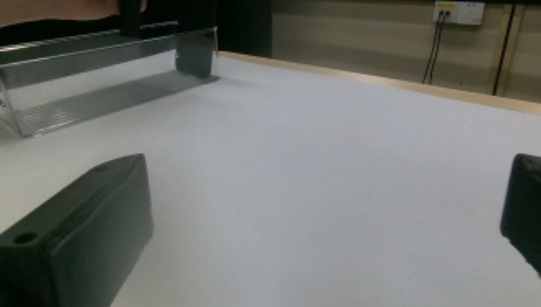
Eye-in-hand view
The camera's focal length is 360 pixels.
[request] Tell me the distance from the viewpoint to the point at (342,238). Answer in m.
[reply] 0.218 meters
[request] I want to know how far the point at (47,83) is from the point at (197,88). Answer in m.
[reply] 0.178 meters
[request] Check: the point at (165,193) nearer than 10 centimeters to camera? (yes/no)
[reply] no
